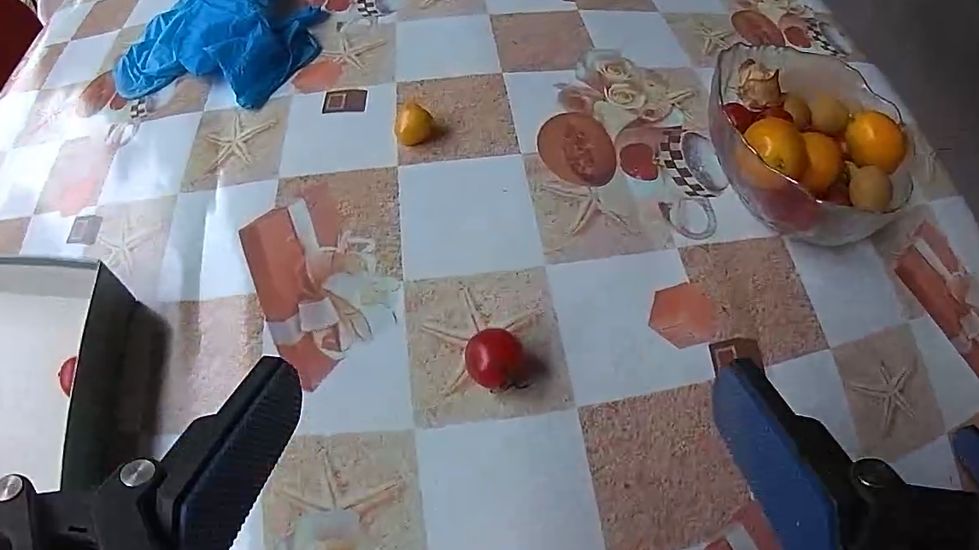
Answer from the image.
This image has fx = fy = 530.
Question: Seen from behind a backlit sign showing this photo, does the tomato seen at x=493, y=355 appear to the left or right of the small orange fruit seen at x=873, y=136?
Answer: Right

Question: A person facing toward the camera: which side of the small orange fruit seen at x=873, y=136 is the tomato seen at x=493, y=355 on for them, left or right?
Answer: Right

